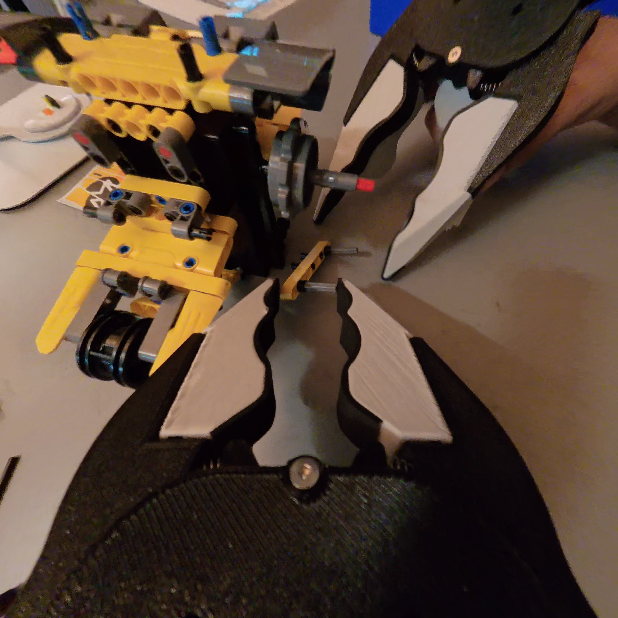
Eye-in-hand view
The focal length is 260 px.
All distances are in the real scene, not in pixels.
> Checking: how far is the spot at (598,529) from the spot at (71,436)? Use a full sentence.
The distance of the spot at (598,529) from the spot at (71,436) is about 28.5cm.
> Give me the depth of the spot at (309,132). Use a full sentence.
The spot at (309,132) sits 25.6cm from the camera.
> Is the separation between the spot at (71,436) and the camera under 30cm?
yes
> closer one? the spot at (145,150) / the spot at (598,529)
Use a full sentence.
Comparing how far the spot at (145,150) and the spot at (598,529) are from the camera, the nearer is the spot at (145,150).
> In terms of distance from the camera, by what margin does the spot at (270,14) exceed the spot at (143,159)? Use a full sentence.
Behind the spot at (143,159), at a greater camera distance, sits the spot at (270,14), by 25.3cm.
> How far away from the viewer does the spot at (146,294) sit? Use a full sentence.
The distance between the camera and the spot at (146,294) comes out to 10.7cm.
